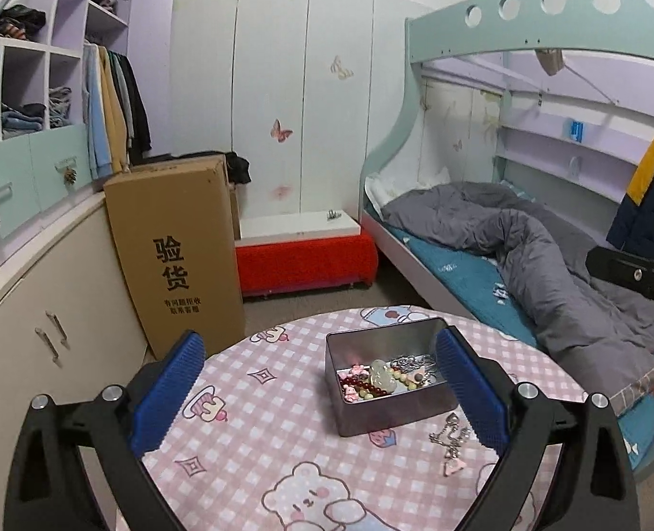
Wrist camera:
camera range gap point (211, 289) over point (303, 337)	68.4 centimeters
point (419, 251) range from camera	127.7 centimeters
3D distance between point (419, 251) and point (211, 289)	89.5 centimeters
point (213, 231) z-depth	97.3 centimeters
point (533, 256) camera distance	85.4 centimeters
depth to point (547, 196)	157.9 centimeters
